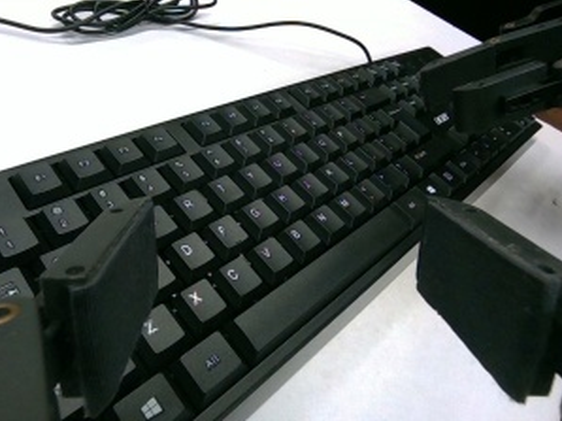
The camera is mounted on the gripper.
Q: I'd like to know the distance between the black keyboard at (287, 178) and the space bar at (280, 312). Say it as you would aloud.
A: seven centimetres
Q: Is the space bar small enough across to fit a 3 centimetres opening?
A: yep
